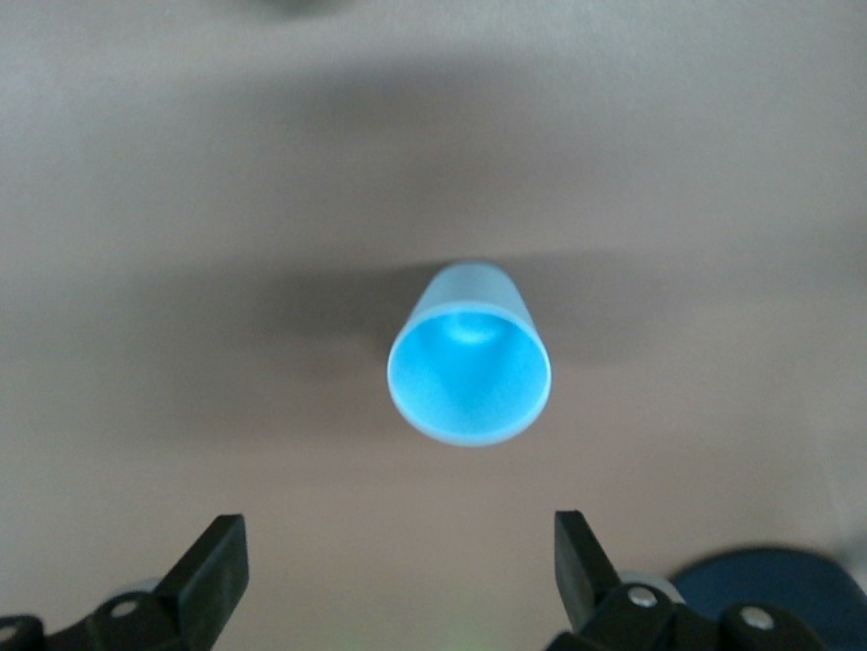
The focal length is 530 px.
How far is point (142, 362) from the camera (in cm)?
35.9
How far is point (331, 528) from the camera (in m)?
0.419
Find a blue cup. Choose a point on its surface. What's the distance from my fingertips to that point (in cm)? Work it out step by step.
Where the fingertips would meet: pixel (402, 518), depth: about 16.4 cm
Blue cup: pixel (468, 360), depth: about 32.1 cm
Forward = object depth - fingertip depth = 32.1 - 16.4 = 15.7 cm
Right of the fingertips: about 3.0 cm
Down from the fingertips: about -4.0 cm
Total distance = sqrt(forward^2 + right^2 + down^2) = sqrt(15.7^2 + 3.0^2 + (-4.0)^2) = 16.5 cm
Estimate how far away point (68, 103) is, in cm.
28.1
